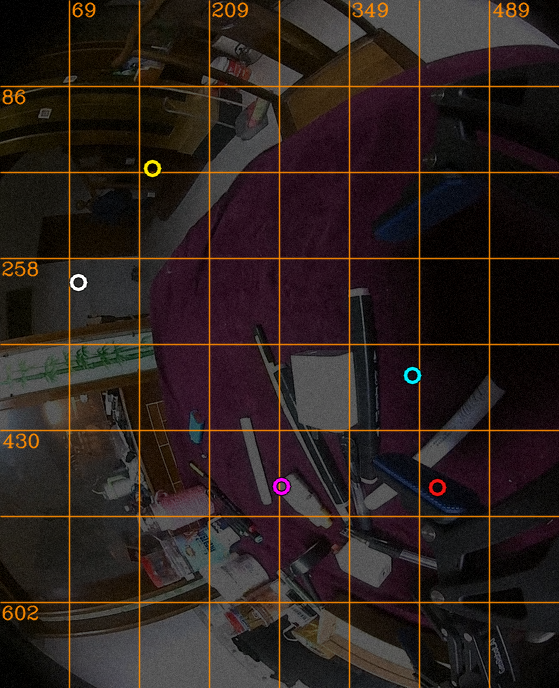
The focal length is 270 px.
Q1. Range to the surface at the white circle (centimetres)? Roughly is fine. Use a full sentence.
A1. The distance from the camera to the surface at the white circle is 309 centimeters.

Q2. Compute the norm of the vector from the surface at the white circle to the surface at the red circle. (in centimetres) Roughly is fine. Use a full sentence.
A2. distance from the surface at the white circle to the surface at the red circle is roughly 481 centimeters

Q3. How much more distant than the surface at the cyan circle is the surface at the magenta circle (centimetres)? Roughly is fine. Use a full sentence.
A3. The difference in camera distance, the surface at the magenta circle minus the surface at the cyan circle, is 8 centimeters.

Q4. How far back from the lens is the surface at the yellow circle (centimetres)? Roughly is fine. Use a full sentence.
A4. The scene depth at the surface at the yellow circle is 214 centimeters.

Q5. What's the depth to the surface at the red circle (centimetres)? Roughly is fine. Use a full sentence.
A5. The estimated depth of the surface at the red circle from the camera is 7 centimeters.

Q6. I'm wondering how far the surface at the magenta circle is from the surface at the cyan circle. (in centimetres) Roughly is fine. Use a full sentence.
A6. In the real scene, the surface at the cyan circle and the surface at the magenta circle are separated by 18 centimeters, point to point.

